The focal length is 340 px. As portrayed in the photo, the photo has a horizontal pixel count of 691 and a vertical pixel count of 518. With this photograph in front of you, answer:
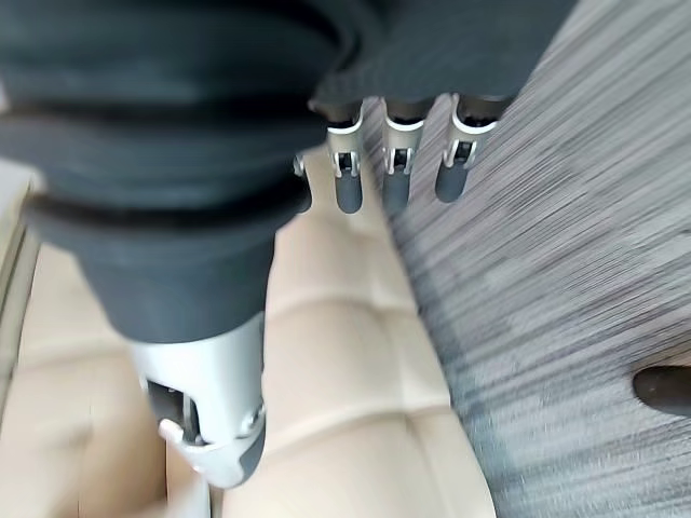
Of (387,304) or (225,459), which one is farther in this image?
(387,304)

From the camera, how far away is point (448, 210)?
2.602ft

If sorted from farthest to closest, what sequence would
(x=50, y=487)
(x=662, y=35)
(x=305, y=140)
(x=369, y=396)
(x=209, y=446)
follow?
(x=50, y=487)
(x=662, y=35)
(x=369, y=396)
(x=209, y=446)
(x=305, y=140)

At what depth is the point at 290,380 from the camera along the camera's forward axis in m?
0.494

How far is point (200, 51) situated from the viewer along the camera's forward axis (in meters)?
0.041

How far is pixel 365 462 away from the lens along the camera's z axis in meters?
0.421

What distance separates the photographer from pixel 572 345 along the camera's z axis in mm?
584

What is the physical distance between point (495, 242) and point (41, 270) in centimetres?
113.6

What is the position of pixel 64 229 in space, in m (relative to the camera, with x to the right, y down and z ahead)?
(-0.039, -0.007, 0.049)

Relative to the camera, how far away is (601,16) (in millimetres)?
638

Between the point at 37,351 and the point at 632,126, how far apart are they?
4.342ft

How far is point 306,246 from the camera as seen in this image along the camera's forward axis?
588 millimetres

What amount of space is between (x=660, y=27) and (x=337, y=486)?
2.953 feet

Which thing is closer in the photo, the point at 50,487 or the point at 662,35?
the point at 662,35

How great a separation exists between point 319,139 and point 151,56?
0.105ft

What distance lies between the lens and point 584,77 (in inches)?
25.41

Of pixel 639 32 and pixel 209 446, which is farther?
pixel 639 32

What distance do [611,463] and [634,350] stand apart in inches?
7.00

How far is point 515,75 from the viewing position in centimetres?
7.8

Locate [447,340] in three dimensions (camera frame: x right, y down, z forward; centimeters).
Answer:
(25.1, 13.9, 73.9)

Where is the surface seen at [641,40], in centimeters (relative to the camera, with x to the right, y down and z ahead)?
(54.6, -41.7, 58.8)

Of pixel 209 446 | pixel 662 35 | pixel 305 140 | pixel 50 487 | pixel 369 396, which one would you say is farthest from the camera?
pixel 50 487

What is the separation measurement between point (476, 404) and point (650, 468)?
10.12 inches
